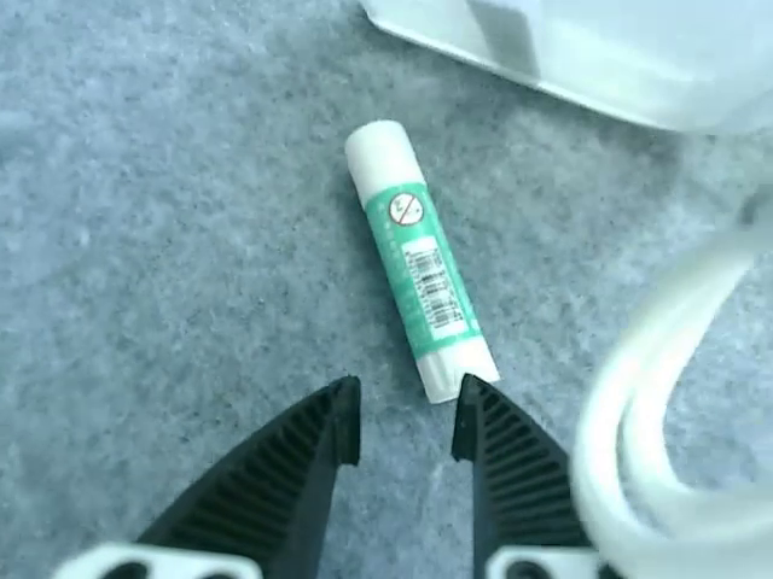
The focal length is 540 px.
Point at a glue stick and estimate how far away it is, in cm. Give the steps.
Position in the image: (449, 346)
Opposite edges: (387, 270), (448, 247)
Apparent size = √((448 - 387)² + (270 - 247)²) = 65 px
Actual size ≈ 1.8 cm
Distance = focal length × actual size / apparent size = 540 × 1.8 / 65 = 15.0 cm
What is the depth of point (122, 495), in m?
0.15
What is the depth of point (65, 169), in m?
0.17
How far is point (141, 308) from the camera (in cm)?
16.1
